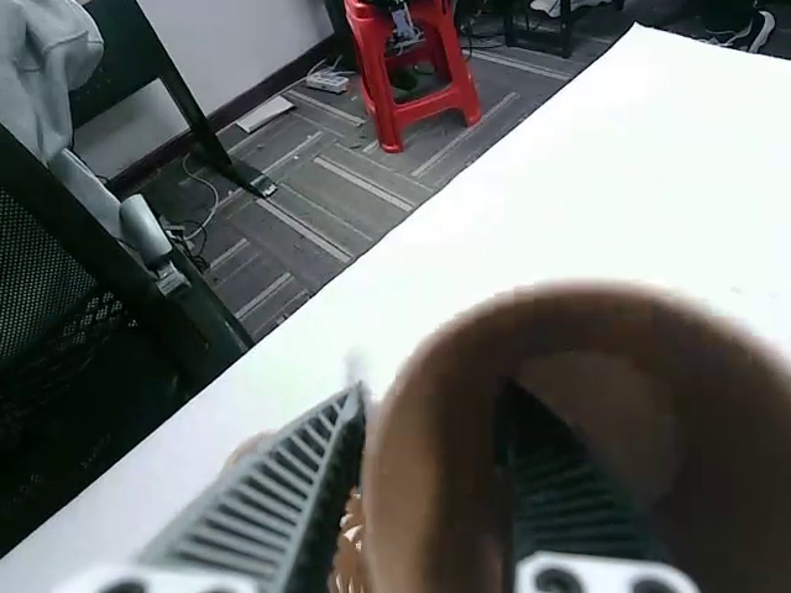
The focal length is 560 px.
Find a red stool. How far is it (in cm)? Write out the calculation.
Pixel: (368, 21)
Endpoints: (362, 79), (460, 49)
Apparent size = sqrt((460 - 362)^2 + (79 - 49)^2) = 102 px
Real size: about 26.1 cm
Depth = focal length * real size / apparent size = 560 * 26.1 / 102 = 143.3 cm
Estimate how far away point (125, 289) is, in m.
0.555
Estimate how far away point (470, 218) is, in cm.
38.9
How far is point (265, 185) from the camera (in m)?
1.604
